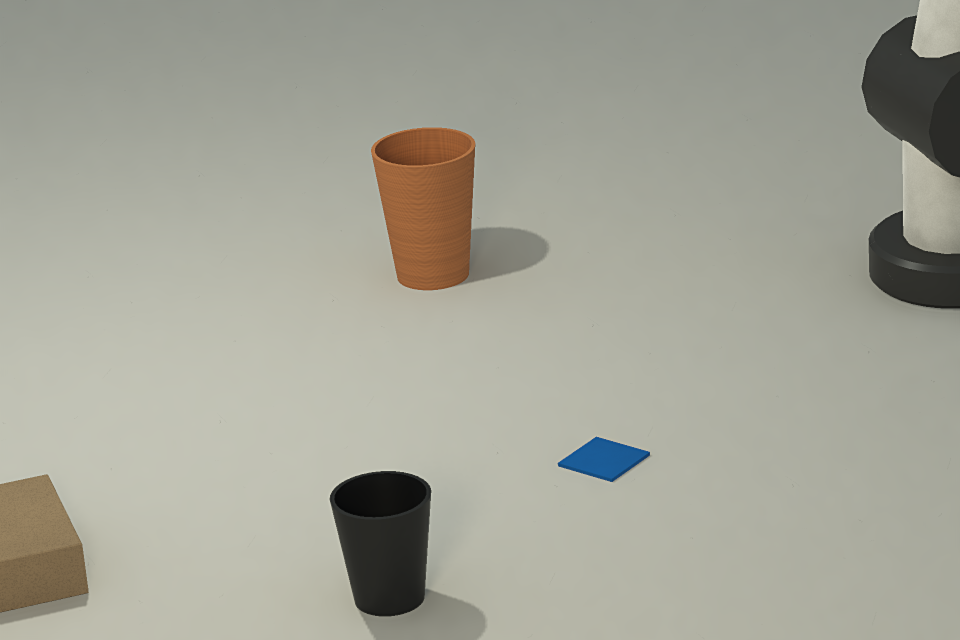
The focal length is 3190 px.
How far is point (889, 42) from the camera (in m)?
2.405
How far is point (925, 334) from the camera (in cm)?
236.8
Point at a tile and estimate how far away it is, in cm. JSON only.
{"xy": [604, 459], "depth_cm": 221.4}
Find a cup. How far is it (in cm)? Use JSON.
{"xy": [427, 203], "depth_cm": 245.7}
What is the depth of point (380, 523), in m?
2.004
